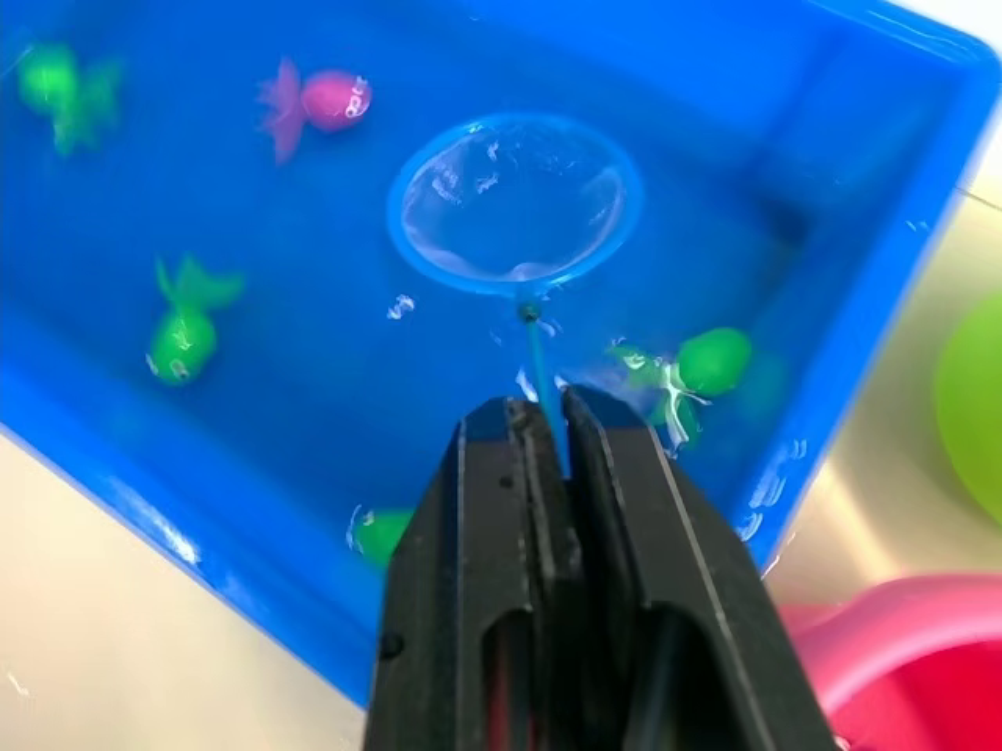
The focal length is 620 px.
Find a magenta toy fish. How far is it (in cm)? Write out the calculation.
Pixel: (320, 102)
Edges: (265, 120), (351, 74)
Span in the image = √((351 - 265)² + (120 - 74)²) = 98 px
Actual span ≈ 3.4 cm
Depth = focal length × actual span / span in the image = 620 × 3.4 / 98 = 21.5 cm
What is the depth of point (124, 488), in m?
0.12
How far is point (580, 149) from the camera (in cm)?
18.9
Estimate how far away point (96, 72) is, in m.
0.22
